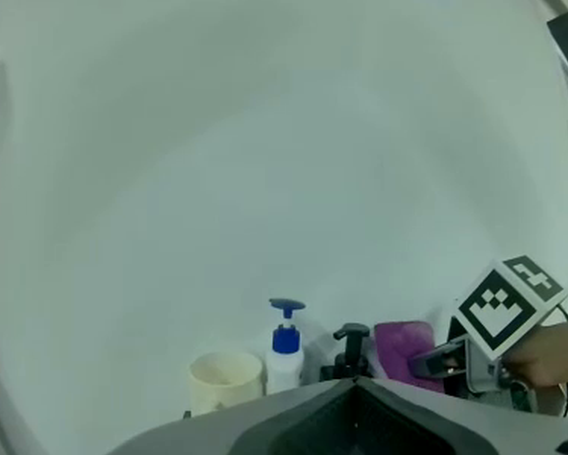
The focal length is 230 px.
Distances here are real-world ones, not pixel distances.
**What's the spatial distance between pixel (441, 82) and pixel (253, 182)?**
0.391 m.

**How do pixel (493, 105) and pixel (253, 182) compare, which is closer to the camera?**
Pixel (253, 182).

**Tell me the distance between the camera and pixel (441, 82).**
0.337 m.

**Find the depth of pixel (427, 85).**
0.333 m.

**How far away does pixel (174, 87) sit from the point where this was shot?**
0.296 m.

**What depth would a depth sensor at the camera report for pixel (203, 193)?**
0.288 m.

